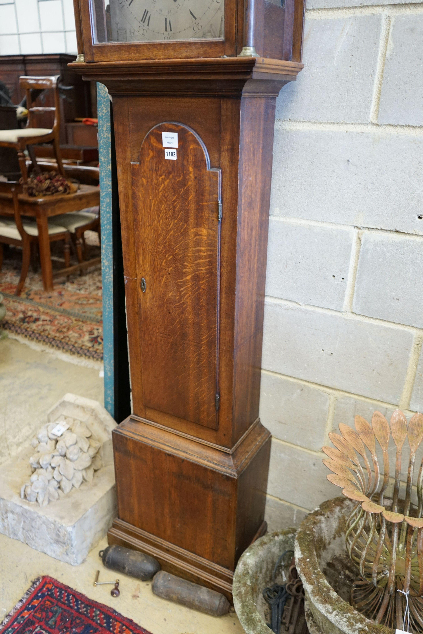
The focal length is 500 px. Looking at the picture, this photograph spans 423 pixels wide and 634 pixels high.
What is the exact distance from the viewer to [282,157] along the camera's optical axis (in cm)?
128

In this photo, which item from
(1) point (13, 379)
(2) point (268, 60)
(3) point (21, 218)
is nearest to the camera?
(2) point (268, 60)

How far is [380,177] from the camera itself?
1.17m

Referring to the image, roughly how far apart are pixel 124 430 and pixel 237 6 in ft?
3.82

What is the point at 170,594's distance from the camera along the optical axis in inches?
60.4

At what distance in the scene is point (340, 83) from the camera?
45.8 inches

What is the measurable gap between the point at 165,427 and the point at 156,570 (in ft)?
1.60

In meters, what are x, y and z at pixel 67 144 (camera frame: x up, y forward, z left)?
(1.98, 5.75, 1.65)

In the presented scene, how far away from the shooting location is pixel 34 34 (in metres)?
6.13

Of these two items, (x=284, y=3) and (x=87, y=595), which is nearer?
(x=284, y=3)

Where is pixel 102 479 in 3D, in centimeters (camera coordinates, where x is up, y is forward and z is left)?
(-58, 180, 39)

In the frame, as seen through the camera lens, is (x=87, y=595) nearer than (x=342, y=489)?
No

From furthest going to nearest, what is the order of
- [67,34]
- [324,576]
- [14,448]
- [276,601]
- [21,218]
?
[67,34] → [21,218] → [14,448] → [276,601] → [324,576]

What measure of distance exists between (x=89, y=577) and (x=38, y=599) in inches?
6.4

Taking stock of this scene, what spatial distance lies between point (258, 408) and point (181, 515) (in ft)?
1.32

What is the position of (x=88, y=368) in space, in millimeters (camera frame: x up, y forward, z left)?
(-290, 2799, 689)

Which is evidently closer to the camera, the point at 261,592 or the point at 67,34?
the point at 261,592

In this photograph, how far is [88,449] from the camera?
1.83m

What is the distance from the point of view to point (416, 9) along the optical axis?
1.04 metres

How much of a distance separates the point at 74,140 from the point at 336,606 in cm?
568

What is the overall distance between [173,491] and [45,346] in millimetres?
1815

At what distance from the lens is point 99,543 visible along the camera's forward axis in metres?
1.75

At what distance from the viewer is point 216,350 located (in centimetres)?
131
